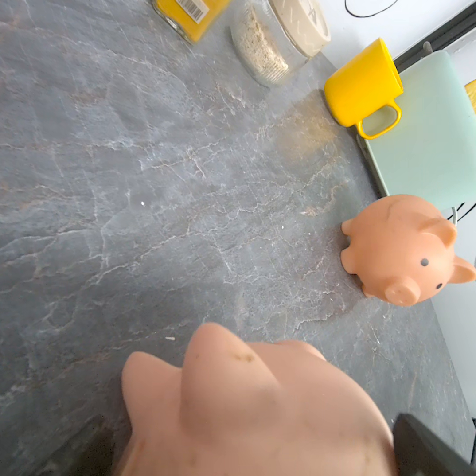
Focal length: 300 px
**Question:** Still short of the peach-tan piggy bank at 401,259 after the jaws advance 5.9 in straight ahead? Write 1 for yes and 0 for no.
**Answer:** 1

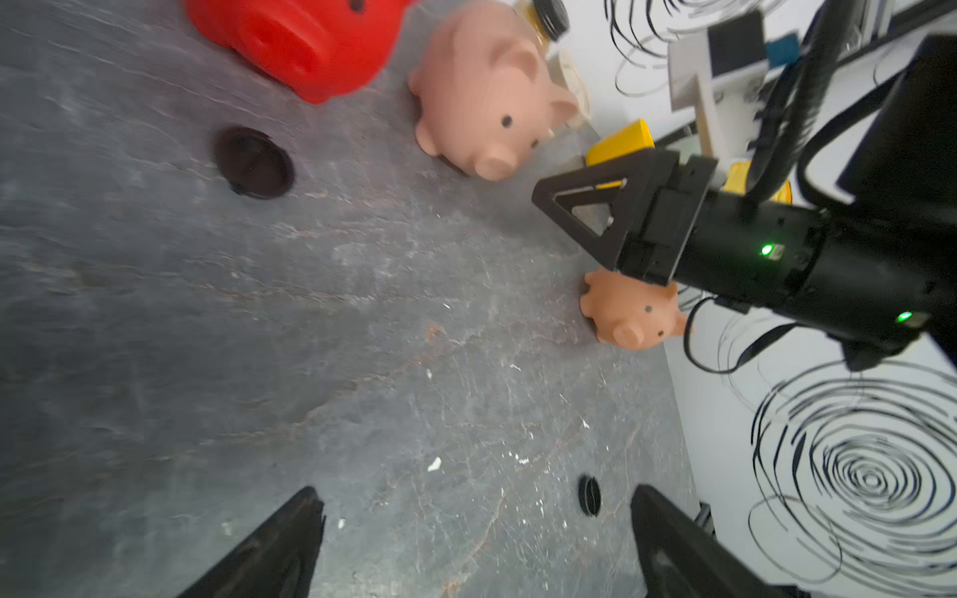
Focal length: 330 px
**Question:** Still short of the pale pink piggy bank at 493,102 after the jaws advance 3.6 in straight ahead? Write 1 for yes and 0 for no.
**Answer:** 1

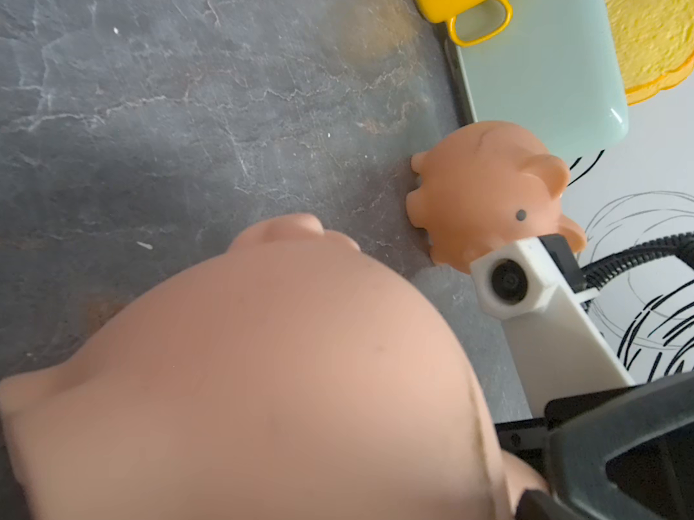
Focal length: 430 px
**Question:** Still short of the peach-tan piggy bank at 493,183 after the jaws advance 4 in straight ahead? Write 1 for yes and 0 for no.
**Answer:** 1

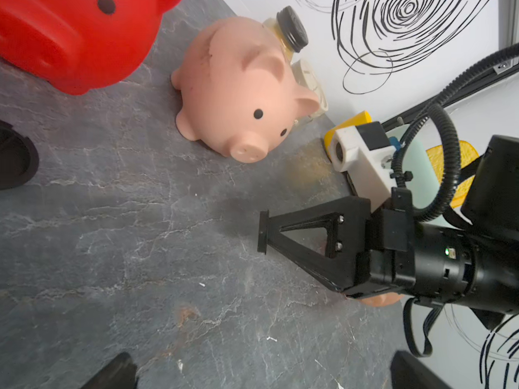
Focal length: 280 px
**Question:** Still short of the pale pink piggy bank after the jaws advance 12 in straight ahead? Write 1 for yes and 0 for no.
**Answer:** 0

